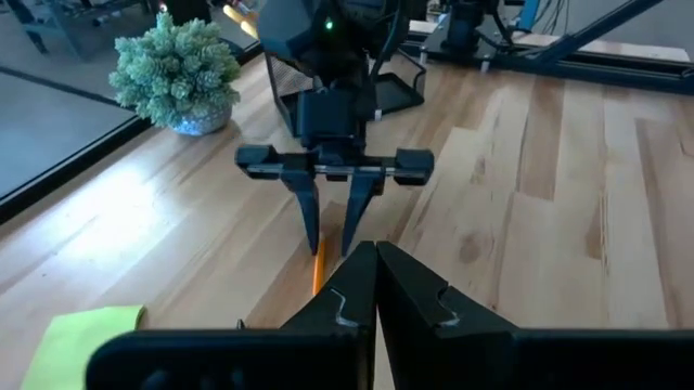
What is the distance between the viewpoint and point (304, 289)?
0.31m

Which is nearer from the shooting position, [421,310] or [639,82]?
[421,310]

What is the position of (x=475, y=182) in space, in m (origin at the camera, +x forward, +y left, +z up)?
(0.403, -0.145, 0.018)

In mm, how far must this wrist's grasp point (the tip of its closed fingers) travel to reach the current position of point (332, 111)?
201

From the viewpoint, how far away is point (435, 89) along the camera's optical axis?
0.56 meters

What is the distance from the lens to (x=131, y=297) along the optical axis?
315 millimetres

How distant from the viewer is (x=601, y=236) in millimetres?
340

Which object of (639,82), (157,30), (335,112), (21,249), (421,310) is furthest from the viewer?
(639,82)

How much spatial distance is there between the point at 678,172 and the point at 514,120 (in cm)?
18.9

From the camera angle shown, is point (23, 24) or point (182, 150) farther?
point (23, 24)

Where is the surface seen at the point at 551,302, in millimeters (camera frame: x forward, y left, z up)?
(295, -171, -89)

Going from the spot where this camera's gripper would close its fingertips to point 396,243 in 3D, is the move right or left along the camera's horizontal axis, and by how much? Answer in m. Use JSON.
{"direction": "right", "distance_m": 0.036}

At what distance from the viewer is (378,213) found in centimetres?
37.5

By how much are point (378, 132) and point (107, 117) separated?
7.818ft

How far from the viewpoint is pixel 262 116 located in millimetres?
525

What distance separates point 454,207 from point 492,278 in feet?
0.30

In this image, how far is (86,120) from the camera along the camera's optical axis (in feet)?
7.24

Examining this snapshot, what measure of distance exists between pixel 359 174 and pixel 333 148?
0.105ft

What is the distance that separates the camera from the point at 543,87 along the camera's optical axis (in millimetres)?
552

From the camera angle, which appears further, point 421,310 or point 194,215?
point 194,215

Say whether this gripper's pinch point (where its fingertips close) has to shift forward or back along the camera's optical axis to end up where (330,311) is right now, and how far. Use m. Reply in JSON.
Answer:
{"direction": "back", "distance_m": 0.047}

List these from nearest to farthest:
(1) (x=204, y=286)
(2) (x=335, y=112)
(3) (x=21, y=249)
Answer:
(2) (x=335, y=112) < (1) (x=204, y=286) < (3) (x=21, y=249)

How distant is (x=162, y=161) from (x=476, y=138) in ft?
1.36

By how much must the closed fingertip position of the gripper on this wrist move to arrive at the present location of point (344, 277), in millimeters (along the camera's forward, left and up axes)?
(-32, 11, 2)

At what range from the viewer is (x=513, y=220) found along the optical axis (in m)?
0.36

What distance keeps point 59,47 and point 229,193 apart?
12.729 feet

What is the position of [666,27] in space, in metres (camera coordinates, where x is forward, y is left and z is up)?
(2.589, -2.357, 1.269)
